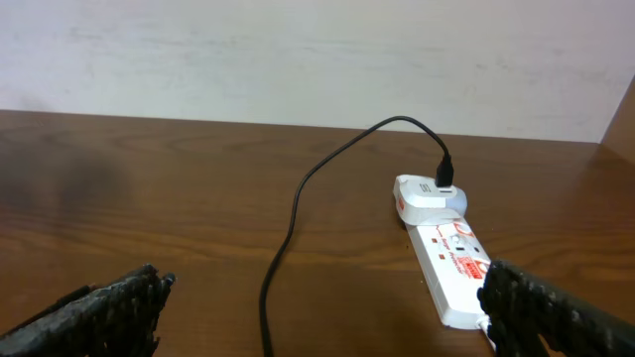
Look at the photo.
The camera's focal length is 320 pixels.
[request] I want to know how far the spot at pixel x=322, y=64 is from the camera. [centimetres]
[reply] 56.0 cm
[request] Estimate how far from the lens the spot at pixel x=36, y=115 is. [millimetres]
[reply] 606 mm
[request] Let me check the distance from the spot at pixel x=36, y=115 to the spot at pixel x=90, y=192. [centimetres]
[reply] 33.9 cm
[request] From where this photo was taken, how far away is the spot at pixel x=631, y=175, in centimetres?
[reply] 51.4 cm
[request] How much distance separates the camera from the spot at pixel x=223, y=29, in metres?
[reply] 0.531 m
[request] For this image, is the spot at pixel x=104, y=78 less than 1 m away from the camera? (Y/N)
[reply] Y
